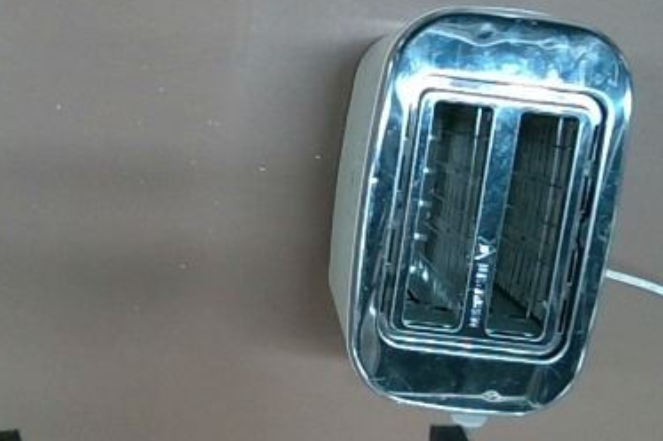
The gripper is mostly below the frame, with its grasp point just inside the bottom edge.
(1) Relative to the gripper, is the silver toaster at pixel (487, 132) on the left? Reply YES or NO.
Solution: NO.
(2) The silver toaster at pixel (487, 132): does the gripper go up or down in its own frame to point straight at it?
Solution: Up.
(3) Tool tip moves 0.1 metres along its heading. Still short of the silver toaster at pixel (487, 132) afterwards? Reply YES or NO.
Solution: YES.
